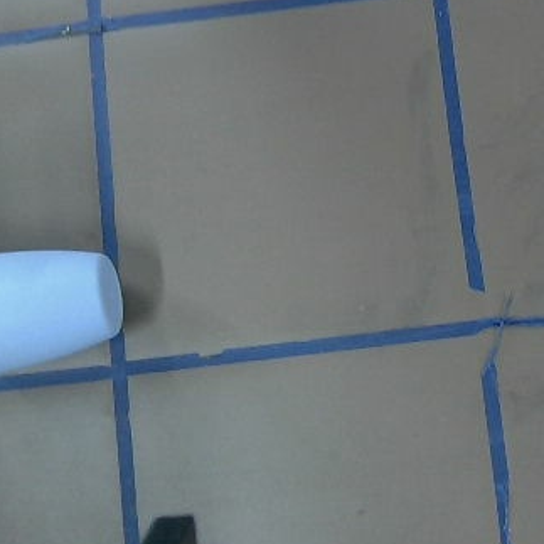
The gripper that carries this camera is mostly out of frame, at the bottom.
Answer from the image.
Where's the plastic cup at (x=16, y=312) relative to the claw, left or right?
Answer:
Looks like left.
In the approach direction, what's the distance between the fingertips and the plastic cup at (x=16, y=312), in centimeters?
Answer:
I'd say 30.1 cm.
